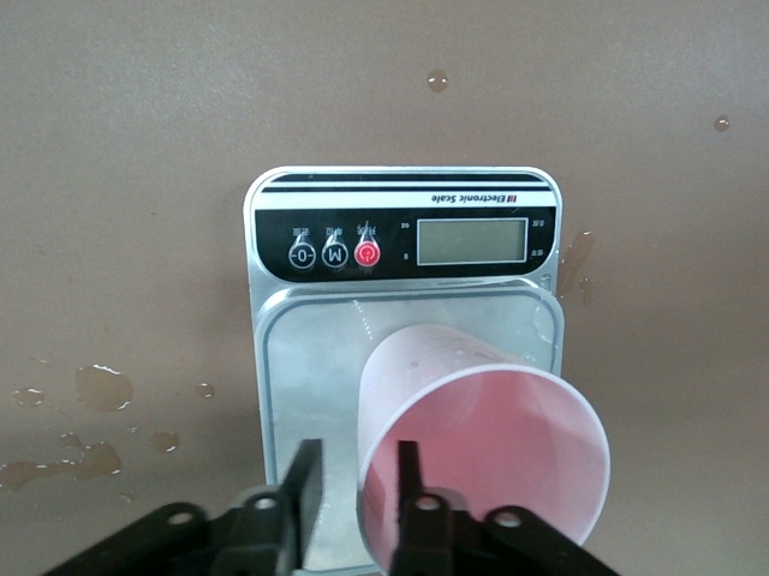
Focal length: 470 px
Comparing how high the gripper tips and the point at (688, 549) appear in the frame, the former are higher.
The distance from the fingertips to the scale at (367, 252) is 9.4 cm.
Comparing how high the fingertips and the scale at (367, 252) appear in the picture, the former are lower.
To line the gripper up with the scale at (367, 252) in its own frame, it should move 0.1 cm to the right and 7.6 cm up.
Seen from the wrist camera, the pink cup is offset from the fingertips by 6.3 cm to the right.
